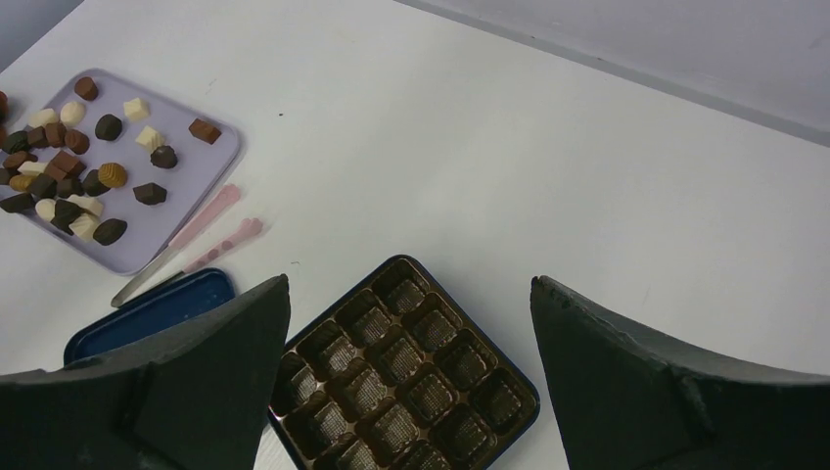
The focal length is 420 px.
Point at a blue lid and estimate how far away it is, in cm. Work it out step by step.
Position in the image: (174, 303)
Endpoints: (66, 347), (229, 279)
Span in the image = sqrt((229 - 66)**2 + (347 - 279)**2) = 177 px
True span ~ 18.4 cm
Depth = focal length * true span / span in the image = 420 * 18.4 / 177 = 43.7 cm
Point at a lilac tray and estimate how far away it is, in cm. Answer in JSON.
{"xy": [154, 220], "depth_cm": 50.2}
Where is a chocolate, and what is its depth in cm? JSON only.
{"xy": [151, 195], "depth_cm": 49.3}
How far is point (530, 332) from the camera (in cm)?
40.5
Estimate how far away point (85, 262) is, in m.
0.492
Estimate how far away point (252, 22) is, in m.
0.626
